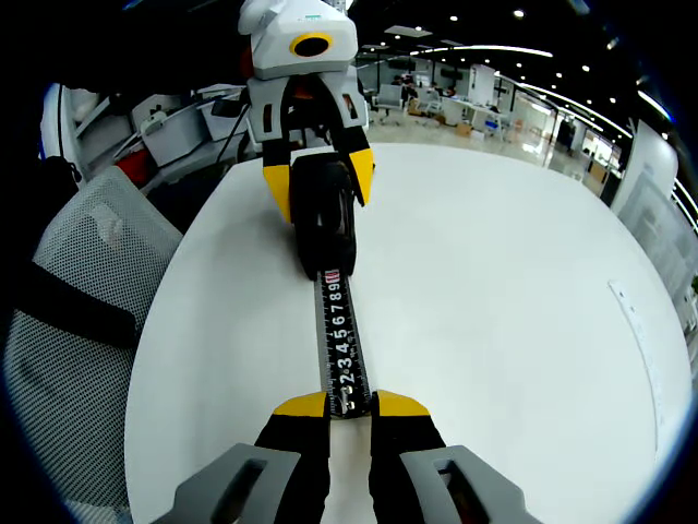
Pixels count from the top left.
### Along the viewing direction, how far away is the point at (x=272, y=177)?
roughly 164 mm

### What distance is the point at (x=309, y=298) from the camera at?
roughly 174 mm

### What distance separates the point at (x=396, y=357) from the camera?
roughly 142 mm

